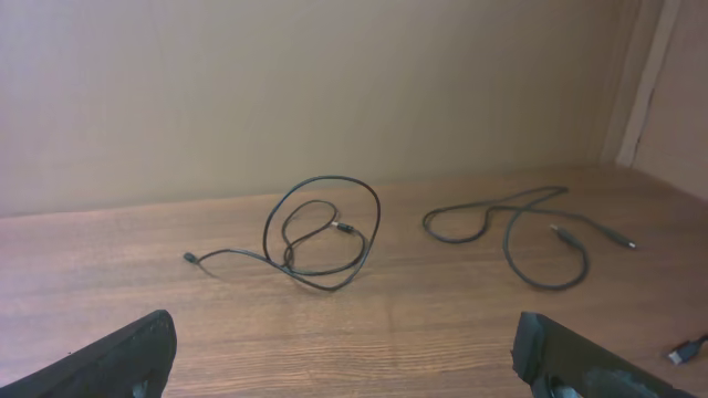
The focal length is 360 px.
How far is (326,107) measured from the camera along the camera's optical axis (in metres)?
0.583

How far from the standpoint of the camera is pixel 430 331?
1.072 feet

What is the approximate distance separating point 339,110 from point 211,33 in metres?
0.219

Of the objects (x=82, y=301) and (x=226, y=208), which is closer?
(x=82, y=301)

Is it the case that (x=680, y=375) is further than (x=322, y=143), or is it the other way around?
(x=322, y=143)

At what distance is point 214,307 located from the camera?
374 millimetres

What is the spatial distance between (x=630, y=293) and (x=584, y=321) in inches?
2.76

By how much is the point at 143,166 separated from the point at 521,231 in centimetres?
59.9

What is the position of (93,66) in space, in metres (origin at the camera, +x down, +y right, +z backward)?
(-0.197, -0.385, -0.533)

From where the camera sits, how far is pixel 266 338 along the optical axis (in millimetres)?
332

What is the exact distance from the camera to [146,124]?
1.888 ft

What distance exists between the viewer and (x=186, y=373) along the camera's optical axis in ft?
0.997

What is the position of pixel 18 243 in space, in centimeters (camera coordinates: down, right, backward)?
(6.8, -49.0, -52.5)

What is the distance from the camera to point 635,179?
22.84 inches

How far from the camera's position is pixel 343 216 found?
1.749ft

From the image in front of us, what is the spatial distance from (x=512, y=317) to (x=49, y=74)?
70.2 cm
